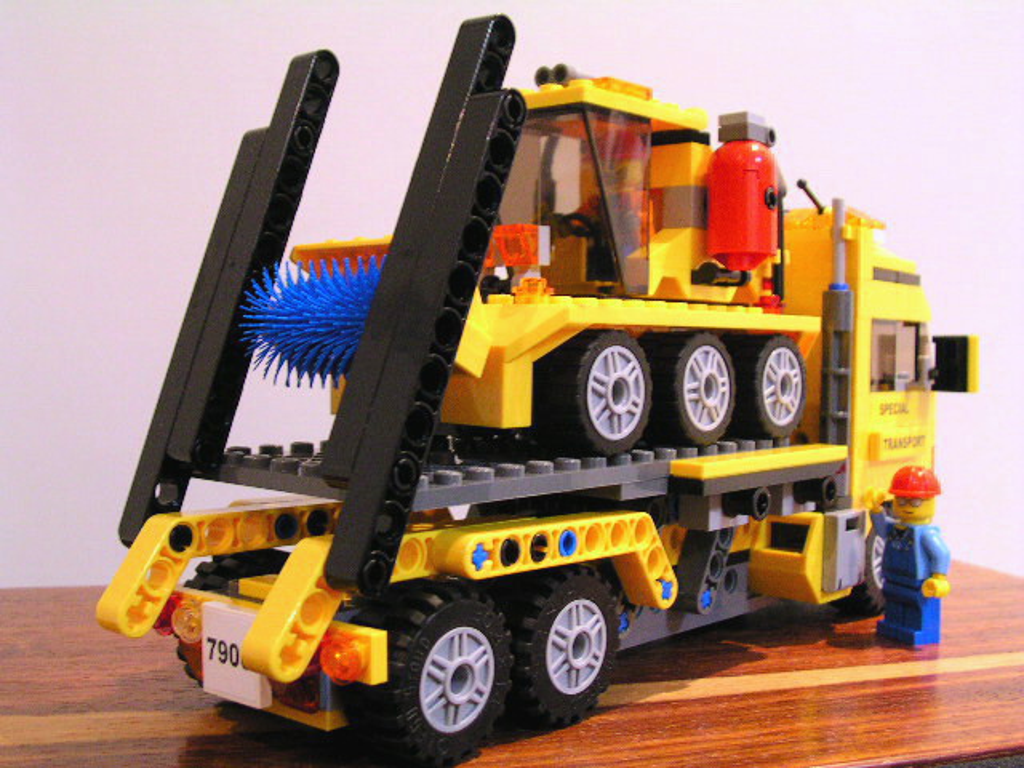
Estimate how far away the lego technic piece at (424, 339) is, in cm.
21.1
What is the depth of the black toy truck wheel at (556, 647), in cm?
24.5
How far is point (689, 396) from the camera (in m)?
0.265
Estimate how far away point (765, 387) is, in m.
0.289
